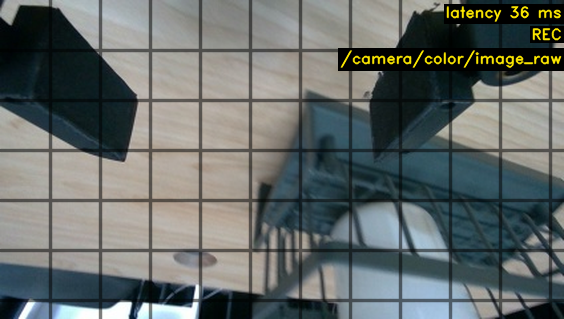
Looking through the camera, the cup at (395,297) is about fourteen centimetres away.
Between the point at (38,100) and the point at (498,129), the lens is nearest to the point at (38,100).
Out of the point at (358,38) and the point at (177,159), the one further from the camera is the point at (177,159).
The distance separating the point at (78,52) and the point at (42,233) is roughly thirty-one centimetres.
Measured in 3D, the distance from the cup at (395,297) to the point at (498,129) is fourteen centimetres.
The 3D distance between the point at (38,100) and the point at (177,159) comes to sixteen centimetres.
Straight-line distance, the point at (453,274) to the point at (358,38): twelve centimetres.
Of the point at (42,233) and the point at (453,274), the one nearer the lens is the point at (453,274).
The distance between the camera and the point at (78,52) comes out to seven centimetres.
